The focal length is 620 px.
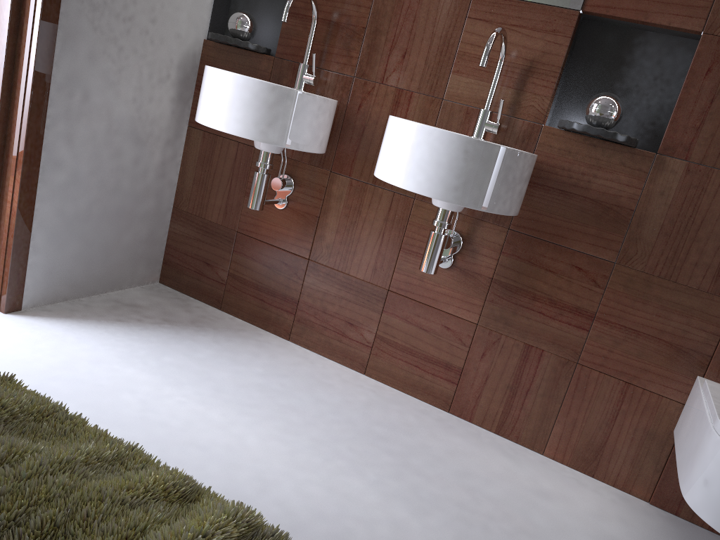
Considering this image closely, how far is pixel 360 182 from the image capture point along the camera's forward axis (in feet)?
6.81

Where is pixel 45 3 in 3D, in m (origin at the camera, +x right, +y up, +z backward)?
(-0.85, 0.72, -1.69)

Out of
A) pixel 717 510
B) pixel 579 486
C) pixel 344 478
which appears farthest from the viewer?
pixel 579 486

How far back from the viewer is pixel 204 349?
2.03m

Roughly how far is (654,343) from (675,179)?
18.0 inches

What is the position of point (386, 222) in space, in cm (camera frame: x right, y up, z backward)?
(9, 16, -205)

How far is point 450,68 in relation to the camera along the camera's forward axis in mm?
1902

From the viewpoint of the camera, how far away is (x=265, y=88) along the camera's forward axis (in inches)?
68.4

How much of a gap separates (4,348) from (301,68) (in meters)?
1.22

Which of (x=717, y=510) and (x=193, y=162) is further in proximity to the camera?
(x=193, y=162)

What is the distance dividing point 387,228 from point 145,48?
3.24ft

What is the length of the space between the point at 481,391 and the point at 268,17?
1523 millimetres

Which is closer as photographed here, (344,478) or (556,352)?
(344,478)

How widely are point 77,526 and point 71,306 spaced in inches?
69.5

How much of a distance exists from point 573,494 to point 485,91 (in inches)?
46.9

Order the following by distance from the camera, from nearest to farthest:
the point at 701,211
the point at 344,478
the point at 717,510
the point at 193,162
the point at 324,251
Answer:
the point at 717,510
the point at 344,478
the point at 701,211
the point at 324,251
the point at 193,162

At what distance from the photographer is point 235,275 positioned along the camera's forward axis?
2.34 metres

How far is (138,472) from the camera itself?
1.93ft

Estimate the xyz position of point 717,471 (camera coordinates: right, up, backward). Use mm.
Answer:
(741, -417, -1292)

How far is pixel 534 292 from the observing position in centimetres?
188

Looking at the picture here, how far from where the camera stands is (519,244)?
6.16ft

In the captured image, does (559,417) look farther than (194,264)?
No

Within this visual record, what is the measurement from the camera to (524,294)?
189 centimetres
